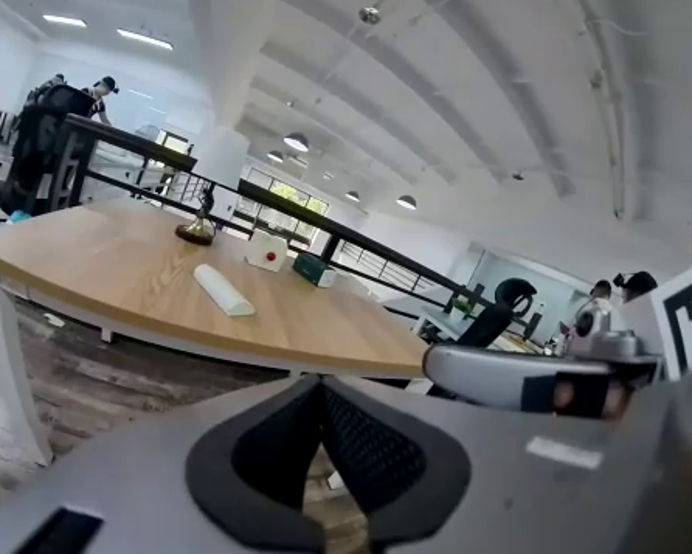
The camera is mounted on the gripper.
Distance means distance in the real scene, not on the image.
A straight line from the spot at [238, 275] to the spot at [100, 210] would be 50.7cm long.
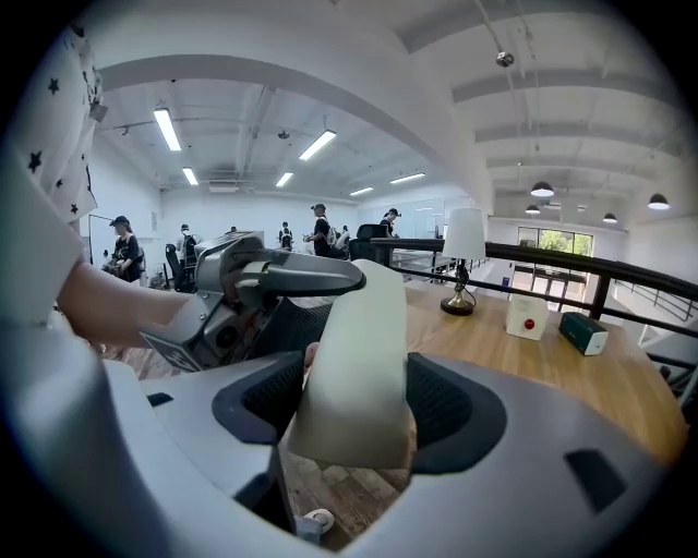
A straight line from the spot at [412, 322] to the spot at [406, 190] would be 613.7cm long.
